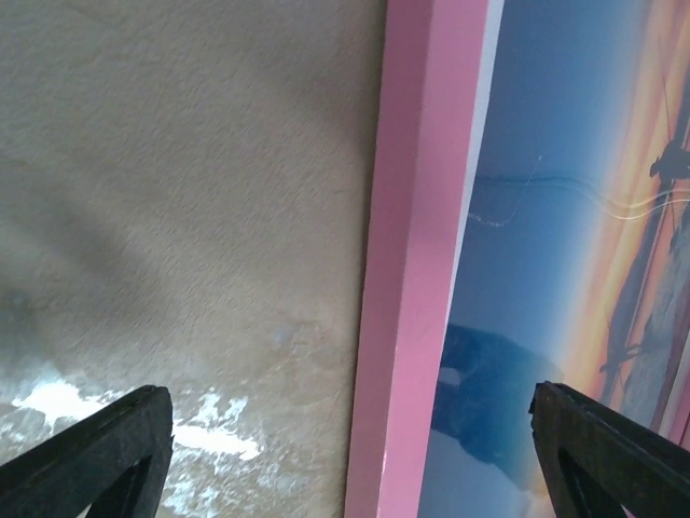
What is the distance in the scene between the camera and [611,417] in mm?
73

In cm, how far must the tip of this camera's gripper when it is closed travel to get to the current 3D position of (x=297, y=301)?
5.0

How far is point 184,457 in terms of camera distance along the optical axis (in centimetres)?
13.1

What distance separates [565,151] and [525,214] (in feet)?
0.11

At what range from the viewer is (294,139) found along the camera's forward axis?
0.403ft

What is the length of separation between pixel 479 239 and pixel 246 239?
9.7 centimetres

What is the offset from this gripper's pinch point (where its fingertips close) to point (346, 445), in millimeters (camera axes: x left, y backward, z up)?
(1, -71, -40)

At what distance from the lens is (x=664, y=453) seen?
0.199ft

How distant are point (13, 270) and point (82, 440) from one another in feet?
0.17

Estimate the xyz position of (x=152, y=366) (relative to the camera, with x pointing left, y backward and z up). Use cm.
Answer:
(5.5, -11.9, -3.0)

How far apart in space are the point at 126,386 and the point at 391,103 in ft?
0.36

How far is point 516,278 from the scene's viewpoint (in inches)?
7.51

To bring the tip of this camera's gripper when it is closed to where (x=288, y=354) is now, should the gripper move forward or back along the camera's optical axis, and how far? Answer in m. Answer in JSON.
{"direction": "forward", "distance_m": 0.046}

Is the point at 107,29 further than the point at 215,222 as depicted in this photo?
No

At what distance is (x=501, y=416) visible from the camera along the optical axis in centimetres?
21.3

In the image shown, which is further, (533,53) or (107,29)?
(533,53)

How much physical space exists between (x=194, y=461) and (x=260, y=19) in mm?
132

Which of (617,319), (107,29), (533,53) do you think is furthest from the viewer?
(617,319)

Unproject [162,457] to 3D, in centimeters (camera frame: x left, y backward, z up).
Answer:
(4.0, -9.1, -4.3)

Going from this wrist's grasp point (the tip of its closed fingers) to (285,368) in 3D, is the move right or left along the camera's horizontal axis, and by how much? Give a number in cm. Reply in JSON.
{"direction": "left", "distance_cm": 2.2}

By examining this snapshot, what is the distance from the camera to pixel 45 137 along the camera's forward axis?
93mm

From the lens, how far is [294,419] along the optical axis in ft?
0.49

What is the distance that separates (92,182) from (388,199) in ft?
0.26

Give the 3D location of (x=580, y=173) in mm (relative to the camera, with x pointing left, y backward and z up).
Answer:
(-109, -195, 41)

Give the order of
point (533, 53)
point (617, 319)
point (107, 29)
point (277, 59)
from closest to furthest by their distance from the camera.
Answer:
point (107, 29), point (277, 59), point (533, 53), point (617, 319)

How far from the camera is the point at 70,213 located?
0.325 feet

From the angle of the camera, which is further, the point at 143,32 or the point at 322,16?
the point at 322,16
